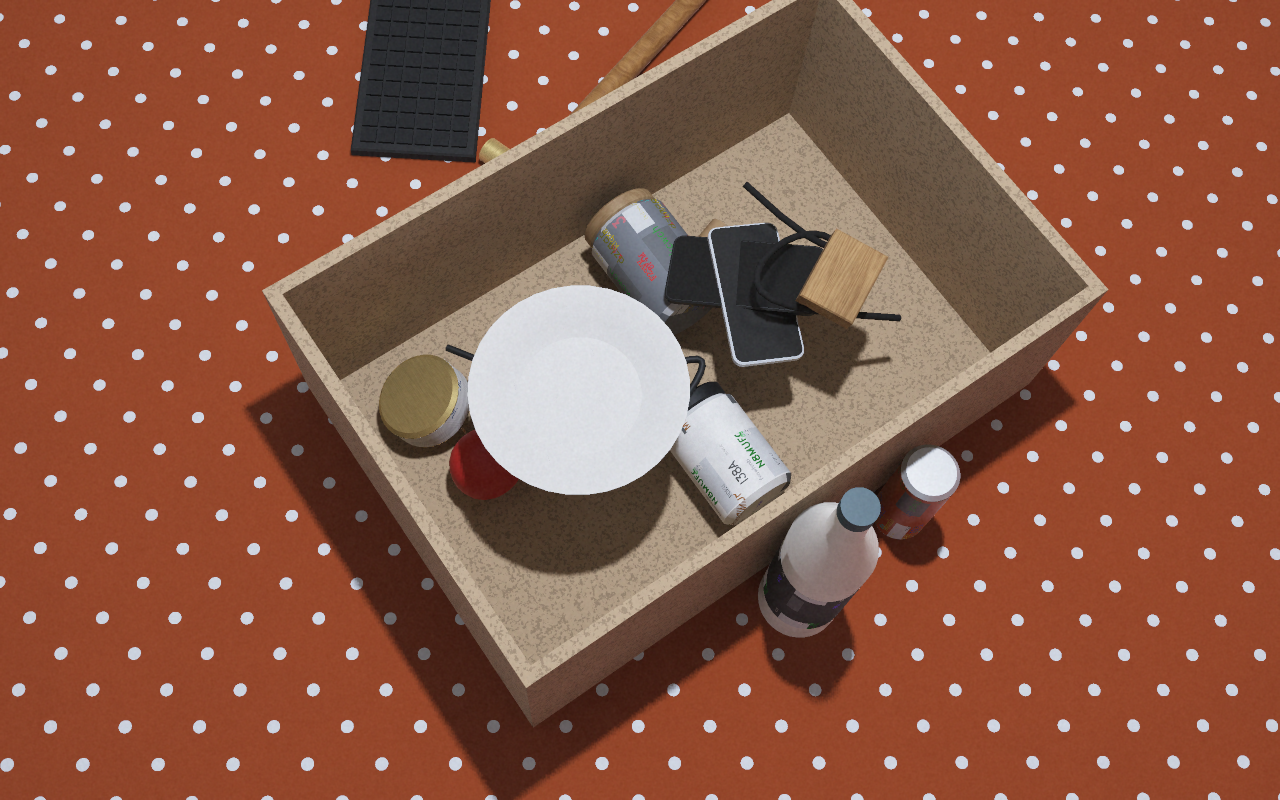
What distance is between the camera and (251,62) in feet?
4.868

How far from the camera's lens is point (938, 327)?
1.406 m

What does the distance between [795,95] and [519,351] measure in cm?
45.5

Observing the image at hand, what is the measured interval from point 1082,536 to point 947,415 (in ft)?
0.752

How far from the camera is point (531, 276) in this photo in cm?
140.5

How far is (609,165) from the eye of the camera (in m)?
1.326

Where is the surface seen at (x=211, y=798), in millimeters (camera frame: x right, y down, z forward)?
(-377, 351, 1211)

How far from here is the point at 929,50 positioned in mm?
1531

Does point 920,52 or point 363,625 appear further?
point 920,52

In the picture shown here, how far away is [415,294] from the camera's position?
1.300 meters

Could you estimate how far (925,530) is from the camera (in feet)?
4.366

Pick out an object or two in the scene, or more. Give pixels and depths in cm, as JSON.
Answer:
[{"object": "plate", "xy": [578, 390], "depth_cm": 121.3}, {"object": "phone", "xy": [775, 278], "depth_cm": 129.1}]

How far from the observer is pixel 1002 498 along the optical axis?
1.346 metres

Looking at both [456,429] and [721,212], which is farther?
[721,212]

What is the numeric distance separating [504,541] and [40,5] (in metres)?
0.794

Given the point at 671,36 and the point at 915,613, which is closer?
the point at 915,613

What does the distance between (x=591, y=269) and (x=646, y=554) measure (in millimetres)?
305

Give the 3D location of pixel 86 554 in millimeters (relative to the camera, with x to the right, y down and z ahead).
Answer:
(-517, 144, 1283)
